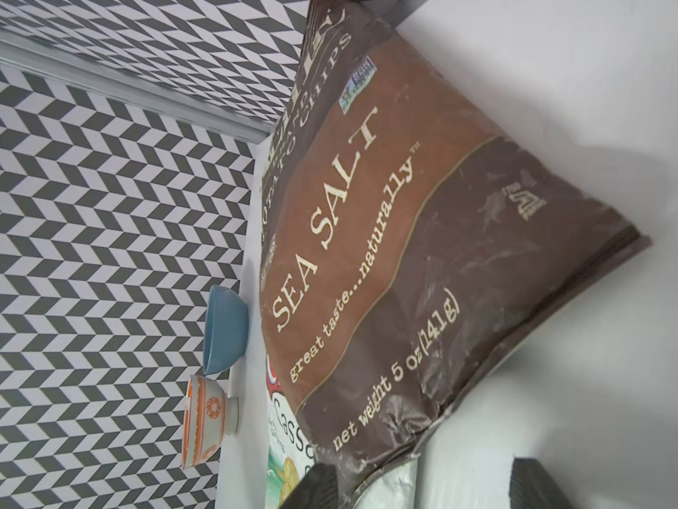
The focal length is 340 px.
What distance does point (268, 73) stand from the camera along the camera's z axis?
0.396 meters

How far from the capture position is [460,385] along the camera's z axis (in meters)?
0.093

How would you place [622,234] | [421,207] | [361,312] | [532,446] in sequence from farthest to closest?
[361,312]
[421,207]
[532,446]
[622,234]

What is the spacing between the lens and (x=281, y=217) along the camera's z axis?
218 millimetres

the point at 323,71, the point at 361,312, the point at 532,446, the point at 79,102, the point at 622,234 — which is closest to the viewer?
the point at 622,234

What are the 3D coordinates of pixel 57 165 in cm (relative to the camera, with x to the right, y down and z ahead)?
(-36.4, -10.5, 53.5)

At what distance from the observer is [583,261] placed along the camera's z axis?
0.229 feet

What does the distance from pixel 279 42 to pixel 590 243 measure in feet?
1.062

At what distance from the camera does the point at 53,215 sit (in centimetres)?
53.7

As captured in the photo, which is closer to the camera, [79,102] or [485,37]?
[485,37]

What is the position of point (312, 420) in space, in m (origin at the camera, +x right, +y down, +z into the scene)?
(-0.011, 0.075, 0.160)

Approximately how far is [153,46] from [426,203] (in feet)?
1.349

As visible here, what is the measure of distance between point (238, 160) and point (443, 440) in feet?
1.875

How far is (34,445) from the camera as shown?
1.792 feet

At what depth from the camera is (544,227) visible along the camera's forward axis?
78mm

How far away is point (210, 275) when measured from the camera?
0.613m

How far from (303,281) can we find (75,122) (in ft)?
1.681

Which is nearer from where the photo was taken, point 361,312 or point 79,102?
point 361,312

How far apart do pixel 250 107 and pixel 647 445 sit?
557 mm

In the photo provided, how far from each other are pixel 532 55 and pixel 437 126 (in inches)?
1.49

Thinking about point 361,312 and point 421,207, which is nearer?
point 421,207

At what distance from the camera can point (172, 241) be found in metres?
0.590

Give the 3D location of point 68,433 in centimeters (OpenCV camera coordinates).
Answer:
(-38.9, 24.8, 55.9)
